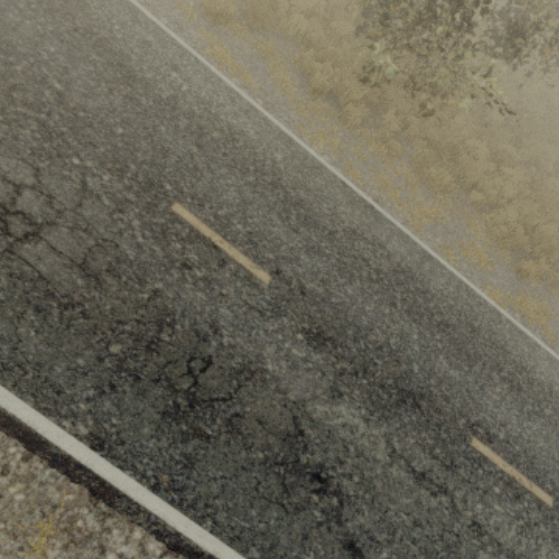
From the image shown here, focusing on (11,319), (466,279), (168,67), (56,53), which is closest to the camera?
(11,319)

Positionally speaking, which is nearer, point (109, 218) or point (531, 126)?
point (109, 218)

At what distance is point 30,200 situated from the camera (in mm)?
5925

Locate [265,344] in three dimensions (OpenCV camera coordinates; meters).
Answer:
(-0.23, 0.92, 6.80)

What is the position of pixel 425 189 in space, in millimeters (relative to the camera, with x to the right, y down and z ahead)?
(3139, -1909, 12186)

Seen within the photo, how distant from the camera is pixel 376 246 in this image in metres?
9.53

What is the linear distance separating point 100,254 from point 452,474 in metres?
5.91

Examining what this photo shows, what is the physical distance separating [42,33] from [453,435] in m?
8.73

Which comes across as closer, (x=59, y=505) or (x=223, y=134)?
(x=59, y=505)

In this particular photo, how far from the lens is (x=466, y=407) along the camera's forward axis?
27.8 ft

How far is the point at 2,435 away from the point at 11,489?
0.56 metres

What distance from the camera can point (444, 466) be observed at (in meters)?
7.49

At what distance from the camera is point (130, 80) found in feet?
26.7

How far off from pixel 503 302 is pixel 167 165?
7470mm

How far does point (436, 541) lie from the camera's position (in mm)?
6703

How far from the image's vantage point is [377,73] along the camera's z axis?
10.5m

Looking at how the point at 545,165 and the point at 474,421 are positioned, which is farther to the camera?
the point at 545,165

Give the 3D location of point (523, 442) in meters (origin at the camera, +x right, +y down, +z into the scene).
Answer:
(4.03, 2.81, 8.83)

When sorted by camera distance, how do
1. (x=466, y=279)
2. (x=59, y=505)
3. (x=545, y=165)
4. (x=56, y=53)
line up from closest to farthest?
(x=59, y=505)
(x=56, y=53)
(x=466, y=279)
(x=545, y=165)

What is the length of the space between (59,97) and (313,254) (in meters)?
4.45

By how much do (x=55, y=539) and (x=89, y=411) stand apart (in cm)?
132

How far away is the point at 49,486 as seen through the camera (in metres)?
4.53

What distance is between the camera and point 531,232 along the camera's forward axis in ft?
44.7
